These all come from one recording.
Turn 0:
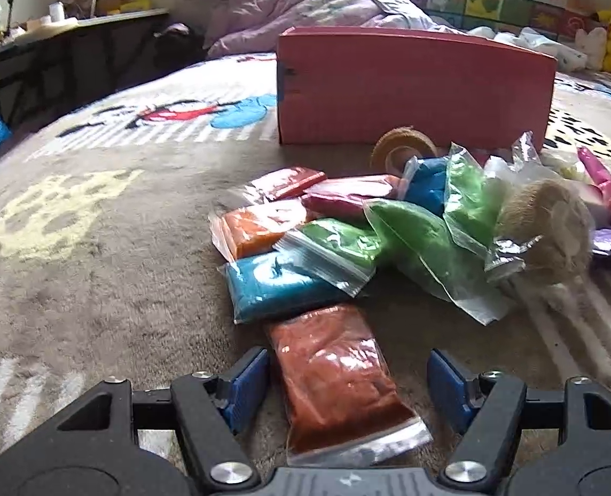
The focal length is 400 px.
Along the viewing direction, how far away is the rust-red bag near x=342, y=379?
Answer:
about 12.5cm
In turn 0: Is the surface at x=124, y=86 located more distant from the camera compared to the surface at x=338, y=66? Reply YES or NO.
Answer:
YES
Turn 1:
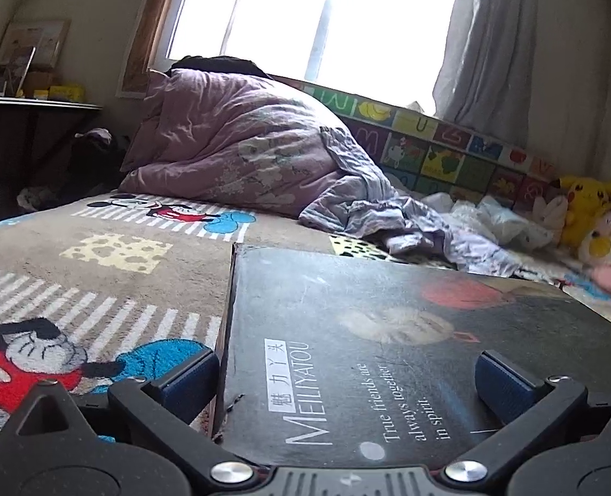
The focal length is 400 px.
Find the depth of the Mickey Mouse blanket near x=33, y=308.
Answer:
about 31.7cm
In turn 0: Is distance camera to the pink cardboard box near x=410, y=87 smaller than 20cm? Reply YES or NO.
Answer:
NO
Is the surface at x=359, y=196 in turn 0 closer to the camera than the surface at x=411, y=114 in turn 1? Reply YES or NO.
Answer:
YES
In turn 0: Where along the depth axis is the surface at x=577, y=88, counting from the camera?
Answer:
about 88.0cm
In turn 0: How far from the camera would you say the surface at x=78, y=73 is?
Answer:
about 174.9cm
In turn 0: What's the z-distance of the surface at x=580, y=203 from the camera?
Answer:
about 17.6cm
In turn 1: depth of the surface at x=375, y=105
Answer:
about 149.6cm
